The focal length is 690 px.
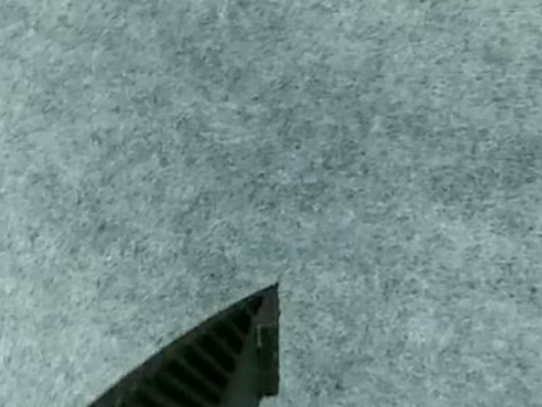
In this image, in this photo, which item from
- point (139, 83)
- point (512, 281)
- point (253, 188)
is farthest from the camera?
point (139, 83)

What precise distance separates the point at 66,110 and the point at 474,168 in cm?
14.1

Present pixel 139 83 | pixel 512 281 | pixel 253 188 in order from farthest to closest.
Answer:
pixel 139 83 → pixel 253 188 → pixel 512 281

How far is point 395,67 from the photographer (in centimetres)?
20.2

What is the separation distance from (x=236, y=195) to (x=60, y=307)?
0.236 ft

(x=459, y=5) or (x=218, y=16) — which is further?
(x=218, y=16)

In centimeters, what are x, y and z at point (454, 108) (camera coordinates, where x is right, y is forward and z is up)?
(5.2, 19.4, 2.7)

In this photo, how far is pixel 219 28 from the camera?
22.6 centimetres

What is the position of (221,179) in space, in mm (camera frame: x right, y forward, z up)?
(-16, 218, 8)

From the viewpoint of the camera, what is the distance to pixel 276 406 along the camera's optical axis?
20.1 cm

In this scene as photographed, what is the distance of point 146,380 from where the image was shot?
0.341ft

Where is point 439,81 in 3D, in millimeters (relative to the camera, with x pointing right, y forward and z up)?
(49, 197, 35)

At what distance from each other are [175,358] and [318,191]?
105mm

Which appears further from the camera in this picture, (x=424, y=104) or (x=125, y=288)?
(x=125, y=288)

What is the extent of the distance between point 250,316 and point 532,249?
9.4 cm

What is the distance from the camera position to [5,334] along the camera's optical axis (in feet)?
0.785

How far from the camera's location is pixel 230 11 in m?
0.226

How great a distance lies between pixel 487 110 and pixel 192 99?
0.094 meters

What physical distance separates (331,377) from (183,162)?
8.3cm

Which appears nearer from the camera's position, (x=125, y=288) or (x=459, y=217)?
(x=459, y=217)

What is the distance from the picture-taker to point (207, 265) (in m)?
0.215

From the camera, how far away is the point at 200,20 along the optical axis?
9.04 inches

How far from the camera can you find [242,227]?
0.213m
